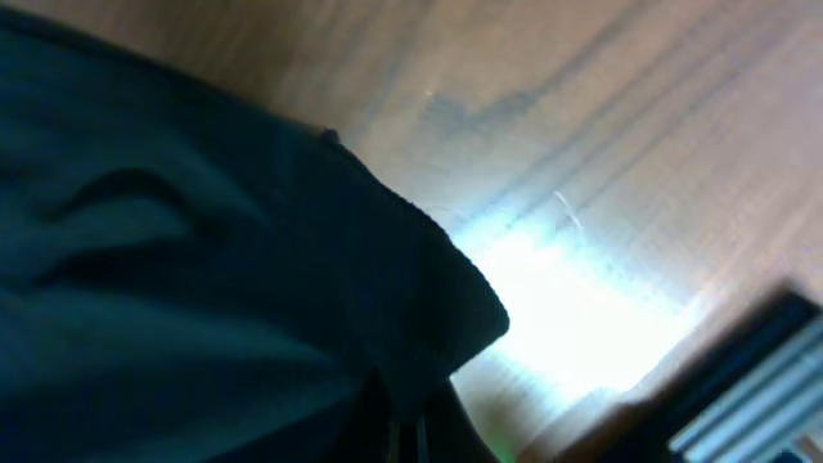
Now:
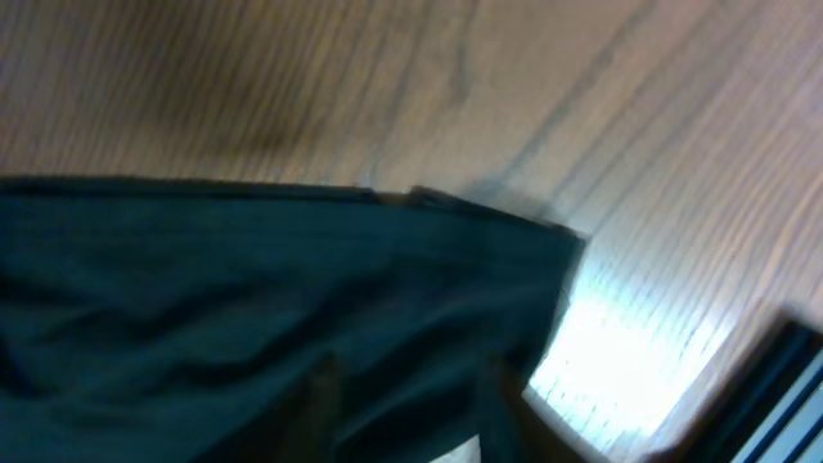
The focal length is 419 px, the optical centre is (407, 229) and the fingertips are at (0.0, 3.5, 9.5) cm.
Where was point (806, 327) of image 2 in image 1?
[805, 300]
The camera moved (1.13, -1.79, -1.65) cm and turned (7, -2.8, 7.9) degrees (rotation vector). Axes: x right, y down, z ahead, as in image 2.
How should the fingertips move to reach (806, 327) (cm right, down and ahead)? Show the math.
Match in image 1: (805, 300)
Lens distortion: small
Corrected for the turn = (805, 300) rotated by (-7, 2.8, -7.9) degrees = (865, 297)
Disparity in x = 865 - 806 = 59 px
Pixels from centre = 865 - 407 = 458 px
Depth = (focal length * move right - pixels from centre * move ahead) / disparity = (419 * 1.13 - 458 * (-1.65)) / 59 = (473.47 - (-755.7)) / 59 = 1229.17 / 59 = 20.8 cm
Right of the camera: about 20.1 cm
Down from the camera: about 4.9 cm
From the fingertips = (right, down, depth) - fingertips = (20.1, 4.9, 20.8) - (0.0, 3.5, 9.5) = (20.1, 1.4, 11.3) cm
Is that point where the fingertips would close? no
